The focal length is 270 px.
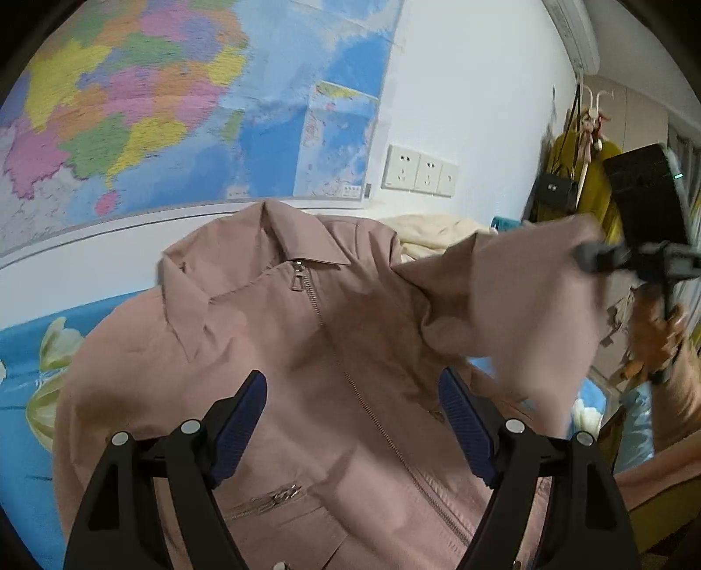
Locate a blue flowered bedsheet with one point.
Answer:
(22, 439)

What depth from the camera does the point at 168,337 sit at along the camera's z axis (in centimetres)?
24.6

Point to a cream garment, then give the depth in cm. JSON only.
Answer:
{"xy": [434, 233], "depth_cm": 44.2}

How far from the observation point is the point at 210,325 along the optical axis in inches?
11.10

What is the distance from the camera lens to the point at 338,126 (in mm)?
355

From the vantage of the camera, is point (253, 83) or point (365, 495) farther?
point (253, 83)

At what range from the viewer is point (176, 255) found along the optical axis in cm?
29.3

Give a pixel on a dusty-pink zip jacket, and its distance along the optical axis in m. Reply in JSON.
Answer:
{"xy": [351, 333], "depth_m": 0.296}

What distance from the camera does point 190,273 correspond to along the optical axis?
0.292 m

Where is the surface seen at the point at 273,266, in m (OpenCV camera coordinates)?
(-0.095, -0.042, 0.325)

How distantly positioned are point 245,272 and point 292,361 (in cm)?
13.2

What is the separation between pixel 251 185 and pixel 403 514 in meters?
0.412

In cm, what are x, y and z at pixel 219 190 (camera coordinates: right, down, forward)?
(-17.5, -14.7, 30.9)

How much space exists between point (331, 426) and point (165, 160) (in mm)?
358

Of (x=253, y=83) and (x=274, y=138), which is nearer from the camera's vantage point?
(x=253, y=83)

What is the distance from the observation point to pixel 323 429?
22.1 cm

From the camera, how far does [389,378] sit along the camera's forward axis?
0.898 ft

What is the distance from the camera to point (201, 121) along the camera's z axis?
243mm

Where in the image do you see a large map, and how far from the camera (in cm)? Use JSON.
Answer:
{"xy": [175, 110], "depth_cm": 21.4}

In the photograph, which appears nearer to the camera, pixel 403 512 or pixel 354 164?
pixel 403 512

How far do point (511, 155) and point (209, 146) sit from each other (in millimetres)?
849
